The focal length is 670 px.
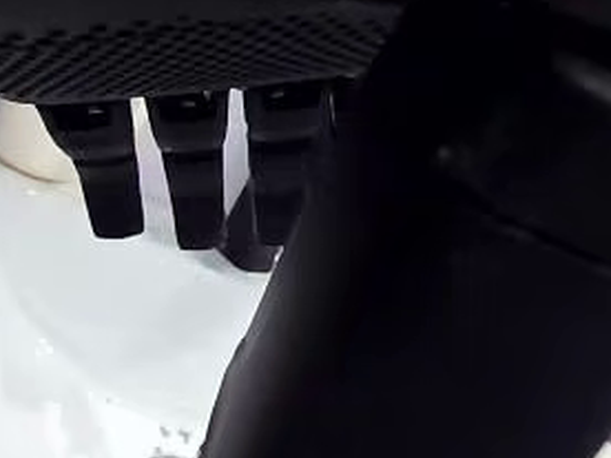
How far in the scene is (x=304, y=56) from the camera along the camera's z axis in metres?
0.077

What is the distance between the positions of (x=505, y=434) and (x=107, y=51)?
0.180ft

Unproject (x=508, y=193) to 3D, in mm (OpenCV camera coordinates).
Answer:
(13, -2, 45)

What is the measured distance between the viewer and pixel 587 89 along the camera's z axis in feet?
0.143

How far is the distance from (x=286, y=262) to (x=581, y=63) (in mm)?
25

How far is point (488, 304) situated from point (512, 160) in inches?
0.40

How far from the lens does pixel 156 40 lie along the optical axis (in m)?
0.071

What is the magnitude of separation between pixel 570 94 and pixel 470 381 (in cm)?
2.2

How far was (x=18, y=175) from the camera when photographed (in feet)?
1.486

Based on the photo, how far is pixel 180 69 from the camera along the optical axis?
79 millimetres

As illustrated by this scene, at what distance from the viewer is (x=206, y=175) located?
155 millimetres

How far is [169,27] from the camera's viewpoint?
2.67 inches

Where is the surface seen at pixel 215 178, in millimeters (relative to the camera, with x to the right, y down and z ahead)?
(-21, -12, 157)

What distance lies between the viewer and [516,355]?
0.162ft

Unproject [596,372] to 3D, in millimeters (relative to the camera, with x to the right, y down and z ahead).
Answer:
(22, 11, 51)

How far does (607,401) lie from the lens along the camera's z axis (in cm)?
5.3
